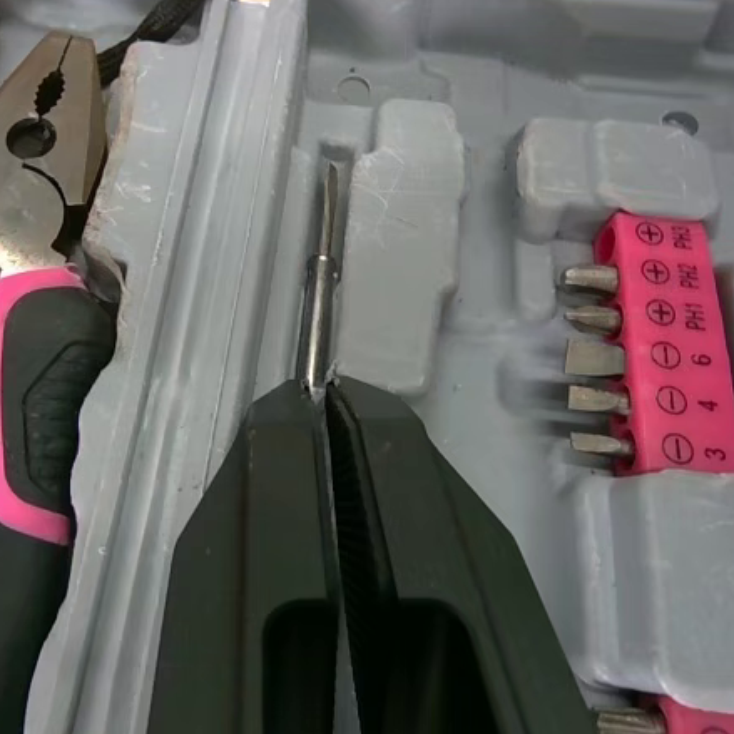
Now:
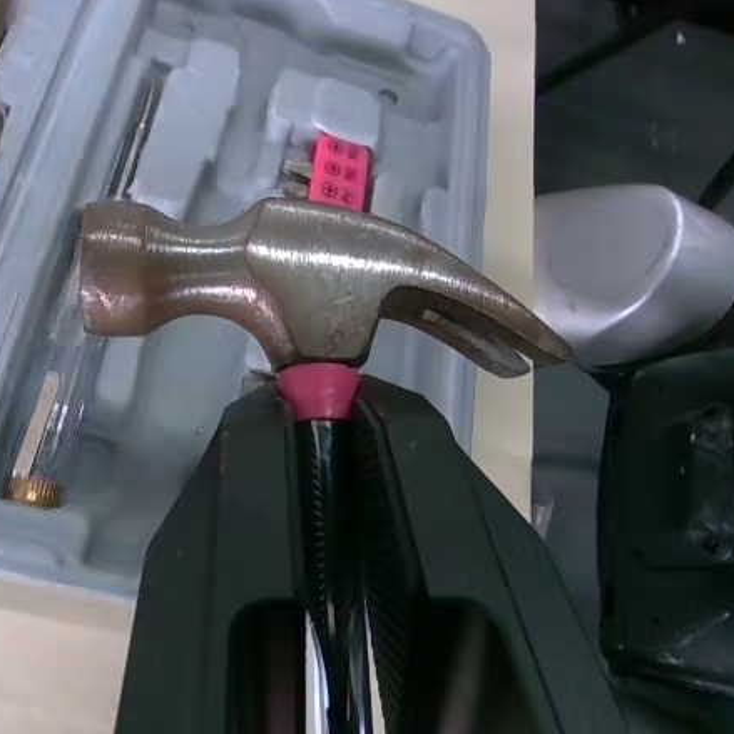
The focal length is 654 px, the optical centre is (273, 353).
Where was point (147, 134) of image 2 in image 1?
[338, 271]
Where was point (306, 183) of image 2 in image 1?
[612, 303]
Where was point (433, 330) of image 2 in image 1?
out of view
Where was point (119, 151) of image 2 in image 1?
[300, 308]
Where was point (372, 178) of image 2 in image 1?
[720, 274]
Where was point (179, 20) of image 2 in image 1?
[344, 77]
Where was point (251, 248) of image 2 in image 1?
out of view
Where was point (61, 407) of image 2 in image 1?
out of view
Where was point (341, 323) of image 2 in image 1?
out of view
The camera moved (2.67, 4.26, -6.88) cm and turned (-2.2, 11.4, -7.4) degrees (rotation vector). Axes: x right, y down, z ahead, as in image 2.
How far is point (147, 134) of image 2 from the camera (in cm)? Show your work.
Same point in image 1: (338, 271)
Lens distortion: small
Without the rotation = (338, 271) rotated by (2.2, -11.4, 7.4) degrees = (220, 246)
Parallax in y = 246 - 134 = 112 px
Pixels from centre = 246 - 353 = -107 px
Depth = (focal length * move down - pixels from centre * move ahead) / parallax = (654 * 4.26 - (-107) * (-6.88)) / 112 = (2786.04 - 736.16) / 112 = 2049.88 / 112 = 18.3 cm
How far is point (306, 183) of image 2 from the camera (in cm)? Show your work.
Same point in image 1: (612, 303)
Lens distortion: small
Without the rotation = (612, 303) rotated by (2.2, -11.4, 7.4) degrees = (466, 315)
Parallax in x = 466 - 306 = 160 px
Pixels from centre = 466 - 273 = 193 px
Depth = (focal length * move right - pixels from centre * move ahead) / parallax = (654 * 2.67 - 193 * (-6.88)) / 160 = (1746.18 - (-1327.84)) / 160 = 3074.02 / 160 = 19.2 cm
